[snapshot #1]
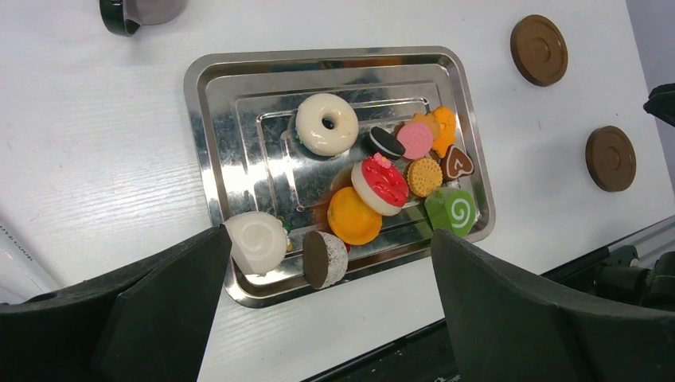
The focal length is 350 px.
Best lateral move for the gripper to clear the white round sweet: right.
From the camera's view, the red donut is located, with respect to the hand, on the right.
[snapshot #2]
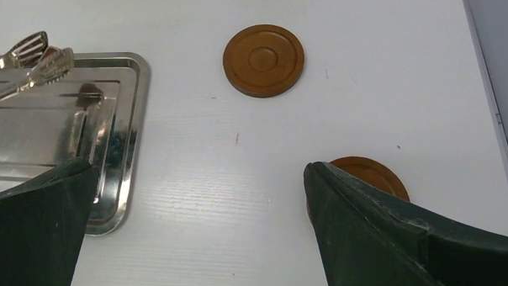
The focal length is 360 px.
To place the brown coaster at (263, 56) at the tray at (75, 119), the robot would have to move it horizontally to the left in the image.
